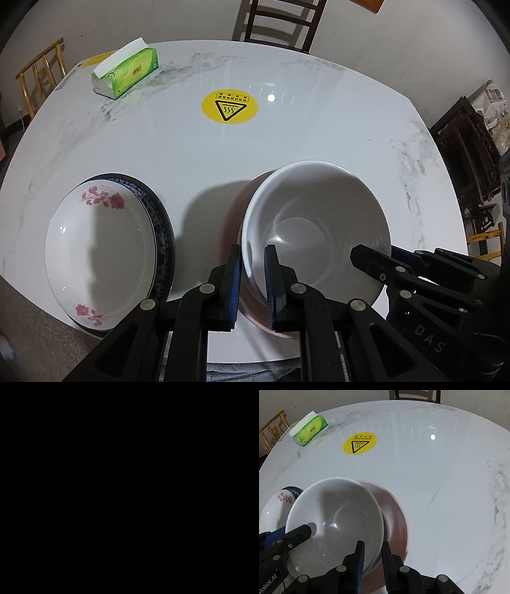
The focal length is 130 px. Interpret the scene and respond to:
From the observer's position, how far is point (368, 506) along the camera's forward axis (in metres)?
0.138

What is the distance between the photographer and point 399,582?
0.063 metres

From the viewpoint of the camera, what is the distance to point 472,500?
8.69 inches

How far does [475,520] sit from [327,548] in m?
0.267

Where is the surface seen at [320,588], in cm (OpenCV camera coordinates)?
(-3.8, 5.6, 5.2)

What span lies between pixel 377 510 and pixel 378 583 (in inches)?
3.11

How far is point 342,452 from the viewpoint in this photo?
1.078 feet

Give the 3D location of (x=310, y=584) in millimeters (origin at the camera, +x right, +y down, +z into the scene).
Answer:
(-45, 56, 52)

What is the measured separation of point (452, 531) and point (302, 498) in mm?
243

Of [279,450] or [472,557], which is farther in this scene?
[279,450]

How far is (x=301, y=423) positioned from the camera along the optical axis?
1.162 feet

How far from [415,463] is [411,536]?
0.159m

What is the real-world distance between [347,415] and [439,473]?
423 mm

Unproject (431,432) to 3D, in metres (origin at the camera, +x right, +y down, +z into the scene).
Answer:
(0.141, -0.180, 0.328)

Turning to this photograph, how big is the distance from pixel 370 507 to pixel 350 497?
0.031 metres

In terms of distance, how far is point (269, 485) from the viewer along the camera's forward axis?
1.107ft

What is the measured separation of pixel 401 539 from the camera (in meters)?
0.133

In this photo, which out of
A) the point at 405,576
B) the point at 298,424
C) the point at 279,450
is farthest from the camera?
the point at 279,450

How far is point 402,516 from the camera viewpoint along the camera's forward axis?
0.461 ft

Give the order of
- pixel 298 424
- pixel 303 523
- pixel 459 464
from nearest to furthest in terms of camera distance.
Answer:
1. pixel 303 523
2. pixel 459 464
3. pixel 298 424

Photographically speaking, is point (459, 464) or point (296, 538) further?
point (459, 464)

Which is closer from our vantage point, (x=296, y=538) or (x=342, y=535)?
(x=296, y=538)

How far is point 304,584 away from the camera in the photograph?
0.154 ft
